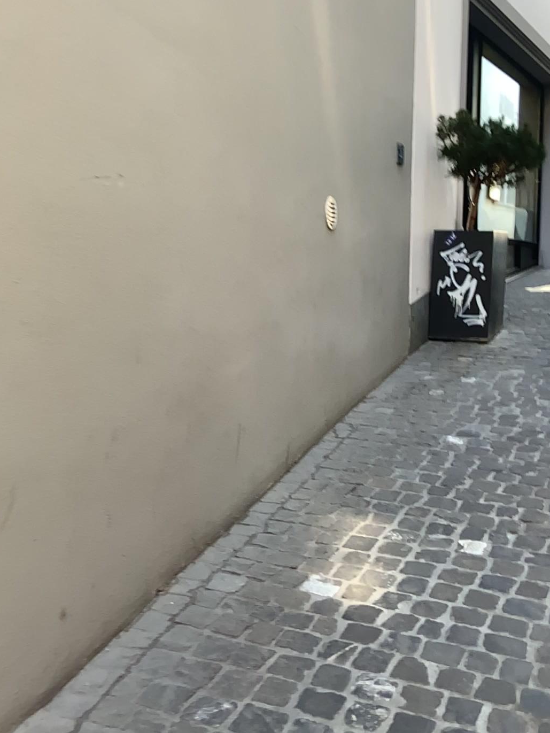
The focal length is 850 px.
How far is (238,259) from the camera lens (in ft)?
9.72

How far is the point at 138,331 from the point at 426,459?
1.63 meters

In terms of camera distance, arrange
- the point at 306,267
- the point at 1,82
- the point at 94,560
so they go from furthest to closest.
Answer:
the point at 306,267
the point at 94,560
the point at 1,82

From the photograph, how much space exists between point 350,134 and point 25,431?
282 centimetres

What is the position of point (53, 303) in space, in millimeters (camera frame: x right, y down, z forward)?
(-514, -147, 1972)

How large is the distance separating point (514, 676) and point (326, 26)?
2766mm

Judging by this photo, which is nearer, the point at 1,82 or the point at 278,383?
the point at 1,82

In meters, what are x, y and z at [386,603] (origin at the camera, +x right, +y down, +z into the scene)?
(0.31, 0.66, 2.42)

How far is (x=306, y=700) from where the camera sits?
200 cm

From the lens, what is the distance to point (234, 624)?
7.67 feet

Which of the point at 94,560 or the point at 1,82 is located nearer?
the point at 1,82

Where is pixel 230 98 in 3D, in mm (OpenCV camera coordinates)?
(-149, -896, 2821)

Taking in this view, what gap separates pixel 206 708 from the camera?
198cm

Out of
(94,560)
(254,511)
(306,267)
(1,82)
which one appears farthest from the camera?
(306,267)

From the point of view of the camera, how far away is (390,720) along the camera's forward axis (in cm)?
192

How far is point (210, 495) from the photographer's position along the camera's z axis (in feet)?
9.38

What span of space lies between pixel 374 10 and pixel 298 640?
355cm

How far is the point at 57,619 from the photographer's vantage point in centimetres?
206

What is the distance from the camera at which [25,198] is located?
185cm

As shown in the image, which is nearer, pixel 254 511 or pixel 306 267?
pixel 254 511

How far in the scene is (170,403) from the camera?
8.38ft

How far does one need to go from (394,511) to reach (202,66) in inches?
64.4

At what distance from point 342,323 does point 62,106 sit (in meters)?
2.37
